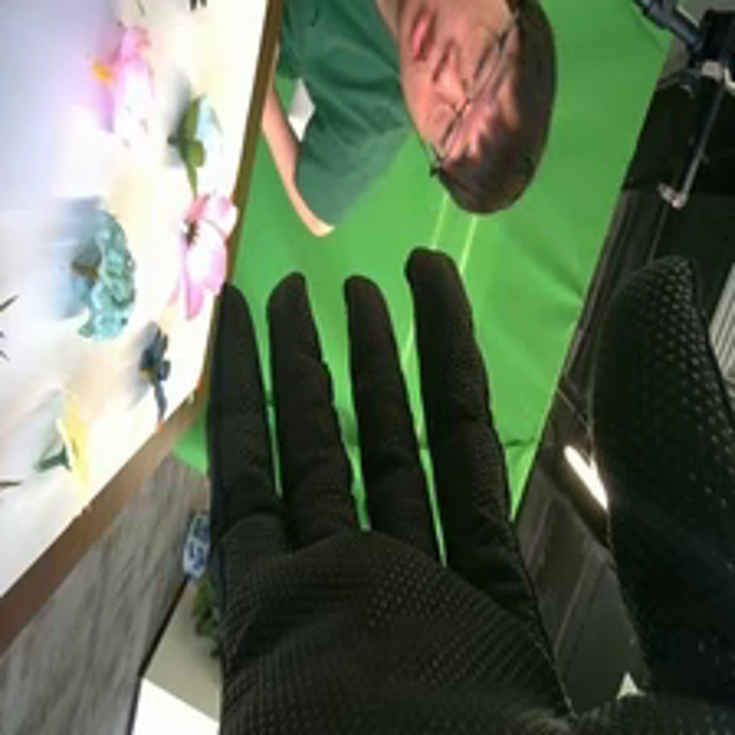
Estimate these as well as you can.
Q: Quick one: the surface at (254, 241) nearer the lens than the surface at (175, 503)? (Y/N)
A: Y
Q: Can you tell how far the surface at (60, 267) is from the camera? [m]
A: About 0.21m.
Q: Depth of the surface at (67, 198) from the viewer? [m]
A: Somewhere near 0.20m.
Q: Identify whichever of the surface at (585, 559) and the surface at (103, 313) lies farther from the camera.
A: Looks like the surface at (585, 559).
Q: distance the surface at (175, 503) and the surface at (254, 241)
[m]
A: I get 1.52m.
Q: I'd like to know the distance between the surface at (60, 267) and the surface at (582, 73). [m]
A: approx 1.50m
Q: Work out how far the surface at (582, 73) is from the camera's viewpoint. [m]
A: It's about 1.27m away.
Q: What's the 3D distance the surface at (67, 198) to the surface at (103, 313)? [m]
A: About 0.04m apart.
